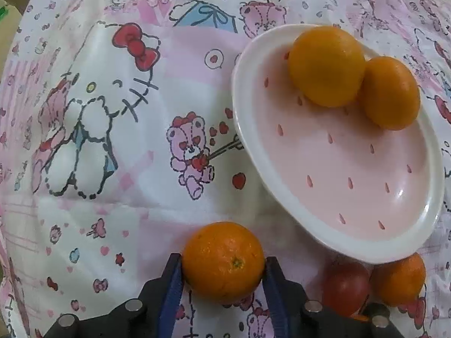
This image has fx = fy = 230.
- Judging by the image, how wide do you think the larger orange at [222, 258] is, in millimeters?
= 40
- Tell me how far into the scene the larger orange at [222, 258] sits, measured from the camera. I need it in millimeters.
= 102
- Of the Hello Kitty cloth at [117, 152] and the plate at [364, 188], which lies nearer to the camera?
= Hello Kitty cloth
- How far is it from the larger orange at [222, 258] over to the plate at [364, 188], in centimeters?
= 12.3
